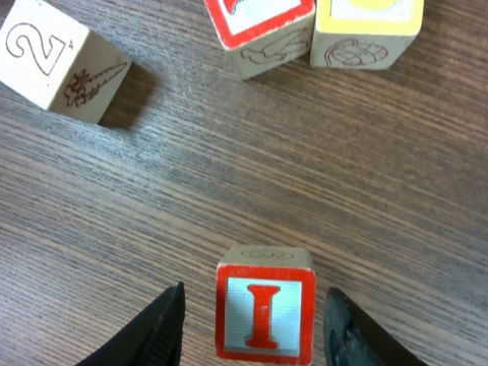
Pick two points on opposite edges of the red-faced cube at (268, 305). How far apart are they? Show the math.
Physical size ≈ 2.7 cm
Endpoints: (217, 304), (314, 306)
Size in the image = √((314 − 217)² + (306 − 304)²) = 97 px
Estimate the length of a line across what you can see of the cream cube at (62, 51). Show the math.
Physical size ≈ 2.9 cm
Endpoints: (32, 102), (80, 24)
Size in the image = √((80 − 32)² + (102 − 24)²) = 92 px
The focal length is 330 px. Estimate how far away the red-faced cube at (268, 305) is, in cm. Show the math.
Distance = focal length × physical size ÷ size in the image = 330 × 2.7 ÷ 97 = 9.2 cm
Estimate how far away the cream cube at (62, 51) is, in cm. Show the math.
Distance = focal length × physical size ÷ size in the image = 330 × 2.9 ÷ 92 = 10.4 cm
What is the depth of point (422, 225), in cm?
12.2
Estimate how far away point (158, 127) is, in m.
0.132
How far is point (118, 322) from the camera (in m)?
0.135
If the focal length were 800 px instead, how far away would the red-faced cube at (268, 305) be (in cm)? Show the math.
Distance = focal length × physical size ÷ size in the image = 800 × 2.7 ÷ 97 = 22.3 cm
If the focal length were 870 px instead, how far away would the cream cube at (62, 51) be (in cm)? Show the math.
Distance = focal length × physical size ÷ size in the image = 870 × 2.9 ÷ 92 = 27.4 cm
